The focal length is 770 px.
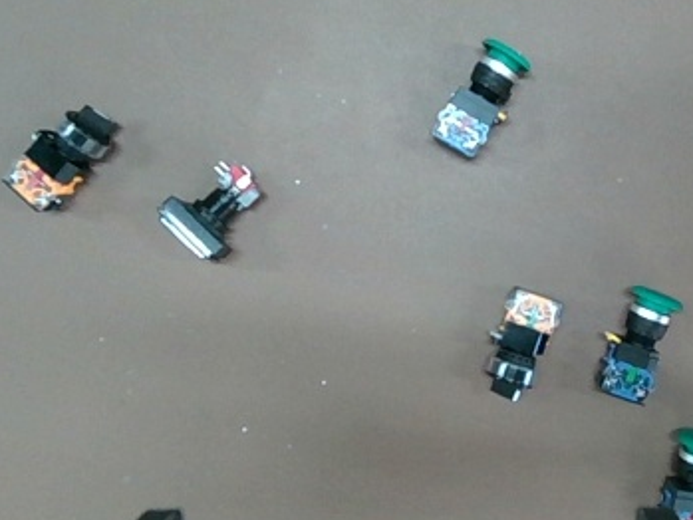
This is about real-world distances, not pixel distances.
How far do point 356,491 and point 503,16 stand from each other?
354 millimetres

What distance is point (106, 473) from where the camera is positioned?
22.94 inches

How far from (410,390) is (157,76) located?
0.931ft

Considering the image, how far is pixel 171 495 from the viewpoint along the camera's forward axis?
0.577m

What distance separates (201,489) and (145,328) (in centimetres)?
12.3

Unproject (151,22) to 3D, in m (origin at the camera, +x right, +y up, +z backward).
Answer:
(-0.134, 0.166, -0.561)

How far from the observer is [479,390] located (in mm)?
544

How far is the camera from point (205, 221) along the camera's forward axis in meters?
0.539

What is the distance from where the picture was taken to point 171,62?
22.06 inches

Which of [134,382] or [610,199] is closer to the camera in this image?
[610,199]

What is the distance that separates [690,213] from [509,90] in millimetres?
156

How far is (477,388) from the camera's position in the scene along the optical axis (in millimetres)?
544

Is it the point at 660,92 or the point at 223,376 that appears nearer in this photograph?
the point at 660,92

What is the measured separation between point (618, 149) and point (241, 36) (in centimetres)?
27.7

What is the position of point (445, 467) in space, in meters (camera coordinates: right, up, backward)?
(0.072, -0.150, -0.551)

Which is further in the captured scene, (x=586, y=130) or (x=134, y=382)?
(x=134, y=382)

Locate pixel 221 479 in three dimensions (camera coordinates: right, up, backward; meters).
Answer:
(-0.088, -0.158, -0.572)

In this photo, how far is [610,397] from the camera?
0.532 meters

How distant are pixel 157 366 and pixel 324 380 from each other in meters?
0.119

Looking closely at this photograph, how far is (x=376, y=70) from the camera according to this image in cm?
54.2

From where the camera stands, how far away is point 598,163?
52.5 cm
